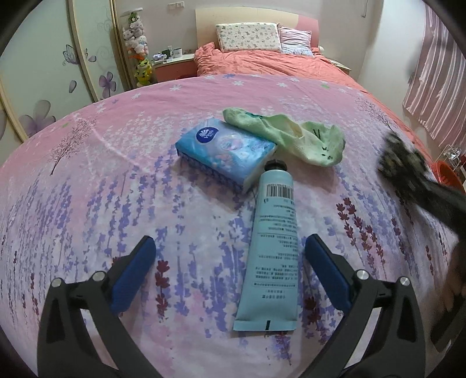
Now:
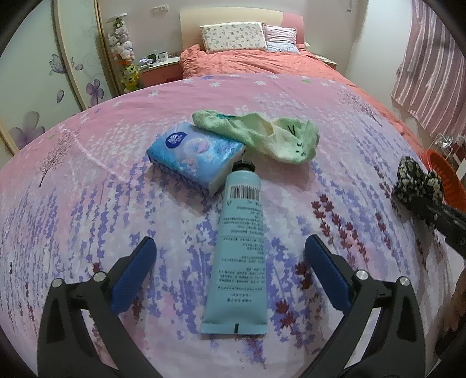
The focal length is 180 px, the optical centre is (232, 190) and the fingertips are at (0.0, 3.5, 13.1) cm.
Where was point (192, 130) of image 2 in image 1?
[222, 126]
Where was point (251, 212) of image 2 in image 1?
[287, 210]
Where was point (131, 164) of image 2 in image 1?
[156, 156]
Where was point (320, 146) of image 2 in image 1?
[342, 151]
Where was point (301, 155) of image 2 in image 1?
[328, 158]
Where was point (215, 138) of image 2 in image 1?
[248, 136]
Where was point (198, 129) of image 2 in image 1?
[229, 125]
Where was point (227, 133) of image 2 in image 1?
[260, 132]
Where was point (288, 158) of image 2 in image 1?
[317, 161]
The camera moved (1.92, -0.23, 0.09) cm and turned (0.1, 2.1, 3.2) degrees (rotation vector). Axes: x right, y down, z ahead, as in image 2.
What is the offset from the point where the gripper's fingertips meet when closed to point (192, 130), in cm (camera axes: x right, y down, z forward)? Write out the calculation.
In image 1: (222, 126)
Lens distortion: too large to triangulate
Depth ≈ 15.3 cm
Right of the camera ≈ -3.6 cm
Down from the camera ≈ -5.4 cm
From the fingertips = (right, down, depth) - fingertips = (-3.6, -5.4, 15.3) - (0.0, 3.5, 13.1) = (-3.6, -8.9, 2.2) cm
Would closing now pinch that exact spot? no
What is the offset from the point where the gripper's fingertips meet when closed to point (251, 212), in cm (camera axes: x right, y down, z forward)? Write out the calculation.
In image 1: (287, 210)
Lens distortion: small
With the camera's turn undone = (287, 210) rotated by (-0.1, -2.1, -3.2) degrees = (281, 207)
Shift in x = 281 - 251 = 30 px
Pixels from centre = 281 - 232 = 49 px
Depth = (focal length × move right - pixels from centre × move ahead) / shift = (180 × 1.92 - 49 × 0.09) / 30 = (345.6 - 4.41) / 30 = 341.19 / 30 = 11.4 cm
Right of the camera = (x - centre x) × depth / focal length = (251 - 232) × 11.4 / 180 = 1.2 cm
Down from the camera = (y - centre y) × depth / focal length = (212 - 190) × 11.4 / 180 = 1.4 cm
From the fingertips = (right, down, depth) - fingertips = (1.2, 1.4, 11.4) - (0.0, 3.5, 13.1) = (1.2, -2.1, -1.7) cm
Would closing now pinch that exact spot? no
